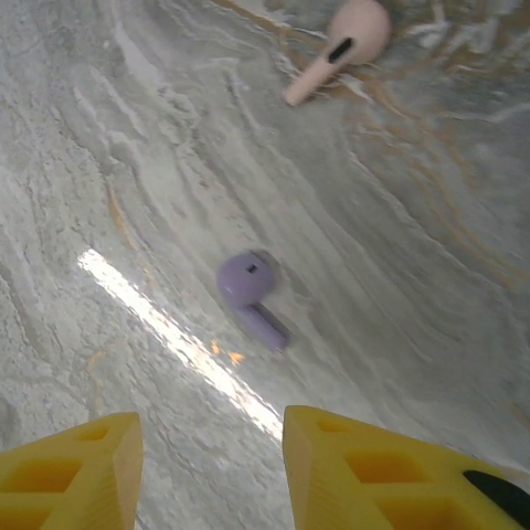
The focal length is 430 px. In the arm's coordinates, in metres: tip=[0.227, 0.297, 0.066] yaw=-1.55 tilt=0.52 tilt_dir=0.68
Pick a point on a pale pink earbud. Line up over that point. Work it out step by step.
Pale pink earbud: pixel (338, 50)
Where the gripper would land: (261, 367)
Gap right in the image ≈ 0.026 m
Gap up in the image ≈ 0.090 m
Image right, in the arm's axes = (cos(yaw), sin(yaw)) = (cos(-1.55), sin(-1.55)) = (0.021, -1.000)
Image up, in the arm's axes = (-sin(yaw), cos(yaw)) = (1.000, 0.021)
Move = gap right × image right + gap up × image up = 0.026 × (0.021, -1.000) + 0.090 × (1.000, 0.021) = (0.091, -0.024) m
New position = tip + move = (0.227, 0.297) + (0.091, -0.024) = (0.318, 0.273) m
Length of the move = √(0.091² + (-0.024)²) = 0.094 m
Lined up already (within 0.02 m)? 0.094 ≥ 0.02, so no
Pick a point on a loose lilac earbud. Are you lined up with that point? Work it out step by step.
Loose lilac earbud: pixel (247, 293)
Where the gripper would land: (261, 367)
Gap right in the image ≈ -0.002 m
Gap up in the image ≈ 0.025 m
Image right, in the arm's axes = (cos(yaw), sin(yaw)) = (cos(-1.55), sin(-1.55)) = (0.021, -1.000)
Image up, in the arm's axes = (-sin(yaw), cos(yaw)) = (1.000, 0.021)
Move = gap right × image right + gap up × image up = -0.002 × (0.021, -1.000) + 0.025 × (1.000, 0.021) = (0.025, 0.003) m
New position = tip + move = (0.227, 0.297) + (0.025, 0.003) = (0.252, 0.300) m
Length of the move = √(0.025² + 0.003²) = 0.025 m
Lined up (within 0.02 m)? 0.025 ≥ 0.02, so no
